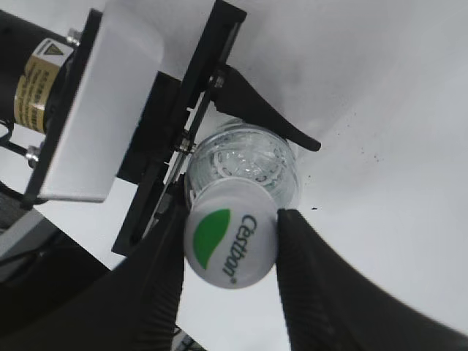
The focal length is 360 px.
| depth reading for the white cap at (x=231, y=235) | 110 millimetres. |
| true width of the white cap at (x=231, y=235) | 29 millimetres. |
